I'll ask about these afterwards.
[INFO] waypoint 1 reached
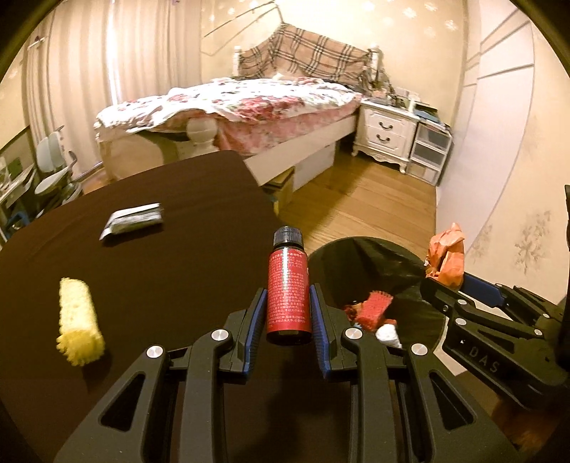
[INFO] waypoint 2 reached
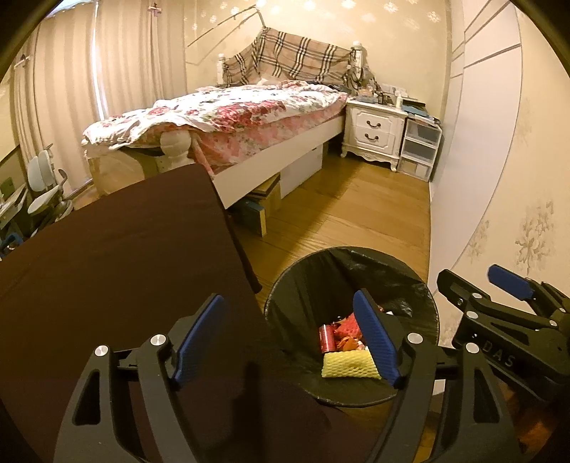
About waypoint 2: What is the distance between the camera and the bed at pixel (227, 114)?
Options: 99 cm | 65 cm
65 cm
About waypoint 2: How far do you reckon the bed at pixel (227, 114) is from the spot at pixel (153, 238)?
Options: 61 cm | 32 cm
61 cm
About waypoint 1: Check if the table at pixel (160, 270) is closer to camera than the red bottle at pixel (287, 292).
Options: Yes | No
No
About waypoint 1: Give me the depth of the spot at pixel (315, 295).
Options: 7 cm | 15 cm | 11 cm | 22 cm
11 cm
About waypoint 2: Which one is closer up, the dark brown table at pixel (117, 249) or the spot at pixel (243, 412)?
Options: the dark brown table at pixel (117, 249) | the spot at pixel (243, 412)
the spot at pixel (243, 412)
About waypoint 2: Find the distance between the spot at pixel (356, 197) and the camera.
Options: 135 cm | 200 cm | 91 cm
135 cm
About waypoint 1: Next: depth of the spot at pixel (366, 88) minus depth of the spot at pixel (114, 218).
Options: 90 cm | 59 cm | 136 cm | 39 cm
136 cm
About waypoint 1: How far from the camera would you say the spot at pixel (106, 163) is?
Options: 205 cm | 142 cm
142 cm
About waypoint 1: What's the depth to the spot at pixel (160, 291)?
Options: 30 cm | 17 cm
17 cm
